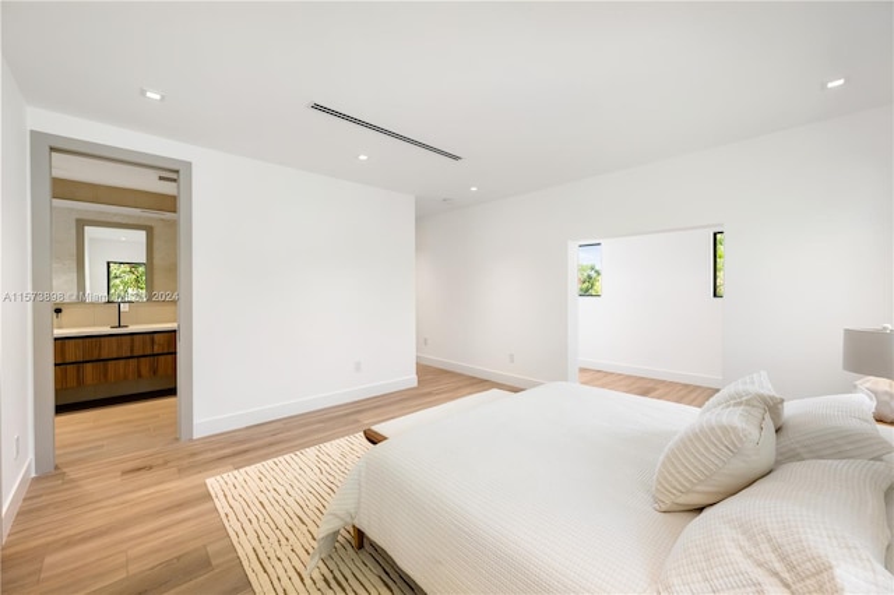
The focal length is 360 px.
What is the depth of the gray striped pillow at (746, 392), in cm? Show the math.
Edges: (703, 405), (782, 422)
Actual size: about 33.5 cm
Apparent size = sqrt((782 - 703)^2 + (422 - 405)^2) = 81 px
Distance = focal length * actual size / apparent size = 360 * 33.5 / 81 = 148.9 cm
